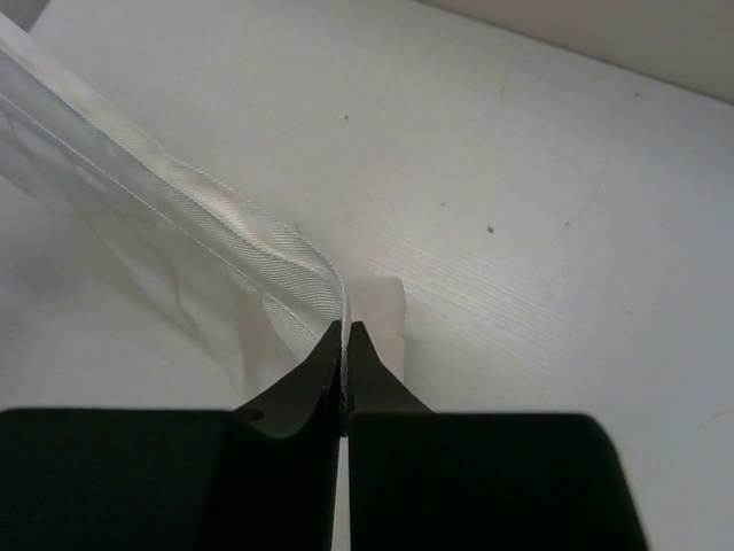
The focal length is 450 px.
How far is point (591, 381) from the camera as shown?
0.404 metres

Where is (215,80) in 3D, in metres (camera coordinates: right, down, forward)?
(-0.189, -0.250, 0.554)

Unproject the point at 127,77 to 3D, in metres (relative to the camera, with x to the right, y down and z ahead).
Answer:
(-0.314, -0.269, 0.583)

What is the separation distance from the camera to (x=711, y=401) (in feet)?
1.257

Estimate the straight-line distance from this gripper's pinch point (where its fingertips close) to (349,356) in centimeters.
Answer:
3.7

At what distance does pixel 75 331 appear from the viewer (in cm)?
51.6

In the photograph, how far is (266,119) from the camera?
1.731 feet

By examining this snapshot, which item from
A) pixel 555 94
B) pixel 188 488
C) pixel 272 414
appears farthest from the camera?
pixel 555 94

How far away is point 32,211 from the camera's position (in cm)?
56.5

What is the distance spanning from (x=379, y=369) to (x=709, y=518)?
0.421 m

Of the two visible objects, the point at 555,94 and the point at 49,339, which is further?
the point at 49,339

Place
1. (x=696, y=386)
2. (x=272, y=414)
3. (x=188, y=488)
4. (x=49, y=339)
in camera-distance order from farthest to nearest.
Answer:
(x=49, y=339) → (x=696, y=386) → (x=272, y=414) → (x=188, y=488)

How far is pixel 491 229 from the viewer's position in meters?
0.451

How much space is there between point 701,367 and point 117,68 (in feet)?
2.454

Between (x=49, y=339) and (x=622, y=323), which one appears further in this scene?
(x=49, y=339)

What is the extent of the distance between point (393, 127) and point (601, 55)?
22.5cm

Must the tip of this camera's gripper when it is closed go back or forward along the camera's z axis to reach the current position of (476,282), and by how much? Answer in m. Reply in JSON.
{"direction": "forward", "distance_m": 0.293}

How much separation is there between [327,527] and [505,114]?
1.569 ft

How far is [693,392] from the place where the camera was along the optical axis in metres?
0.387

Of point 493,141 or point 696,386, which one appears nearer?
point 696,386

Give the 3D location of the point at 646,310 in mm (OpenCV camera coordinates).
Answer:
(256, 26, 408)

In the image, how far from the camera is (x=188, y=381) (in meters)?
0.475

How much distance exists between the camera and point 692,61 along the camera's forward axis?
414mm

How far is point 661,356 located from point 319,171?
1.256ft

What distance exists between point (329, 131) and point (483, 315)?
265 millimetres

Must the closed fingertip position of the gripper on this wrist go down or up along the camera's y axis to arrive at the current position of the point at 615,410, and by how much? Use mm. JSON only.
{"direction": "down", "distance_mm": 97}

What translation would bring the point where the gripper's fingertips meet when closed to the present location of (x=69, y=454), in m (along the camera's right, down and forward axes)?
(-0.015, -0.004, -0.118)
